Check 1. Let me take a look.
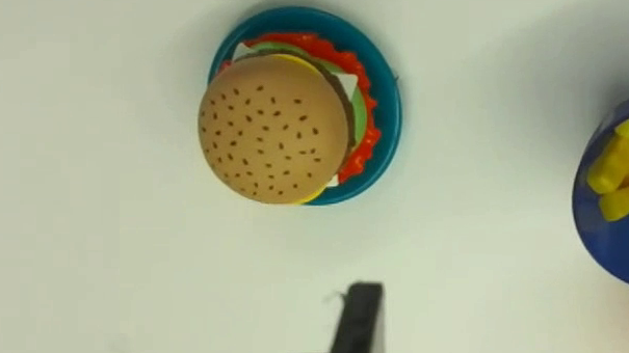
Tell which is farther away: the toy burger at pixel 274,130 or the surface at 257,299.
The surface at 257,299
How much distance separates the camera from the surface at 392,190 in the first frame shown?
0.391 m
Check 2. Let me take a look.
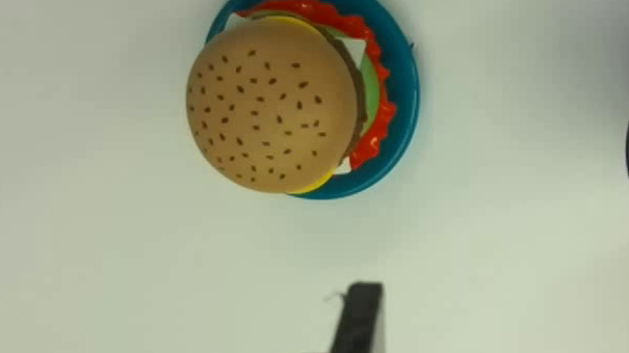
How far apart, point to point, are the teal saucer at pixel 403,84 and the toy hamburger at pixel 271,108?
0.066 m
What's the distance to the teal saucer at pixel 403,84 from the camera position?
0.319 m
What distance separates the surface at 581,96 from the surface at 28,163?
0.272 m
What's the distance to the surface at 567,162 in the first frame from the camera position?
0.358 m
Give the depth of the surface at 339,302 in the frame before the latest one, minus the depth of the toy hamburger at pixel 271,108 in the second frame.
0.141 m
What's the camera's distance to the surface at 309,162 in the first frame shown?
0.330 m
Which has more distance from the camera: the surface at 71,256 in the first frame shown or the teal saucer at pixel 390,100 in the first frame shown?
The surface at 71,256 in the first frame shown
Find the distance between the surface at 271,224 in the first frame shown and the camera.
0.419 m
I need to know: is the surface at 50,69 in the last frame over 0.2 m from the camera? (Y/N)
Y
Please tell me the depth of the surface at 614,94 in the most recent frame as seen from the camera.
0.303 m
